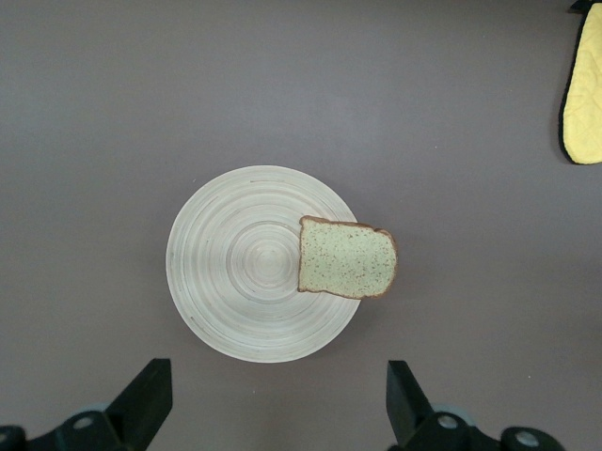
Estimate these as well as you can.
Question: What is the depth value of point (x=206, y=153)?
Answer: 556 millimetres

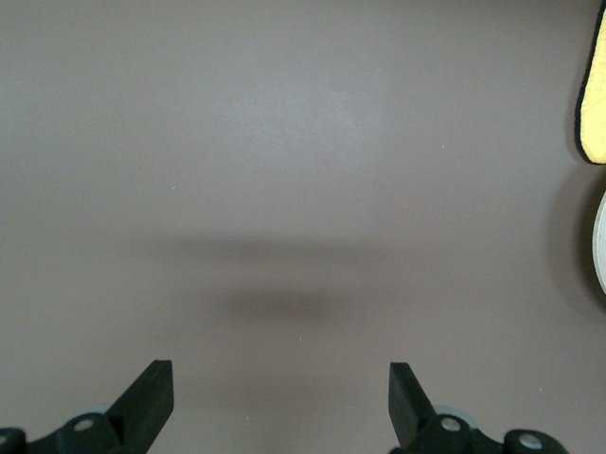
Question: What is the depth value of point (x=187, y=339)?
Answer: 525 millimetres

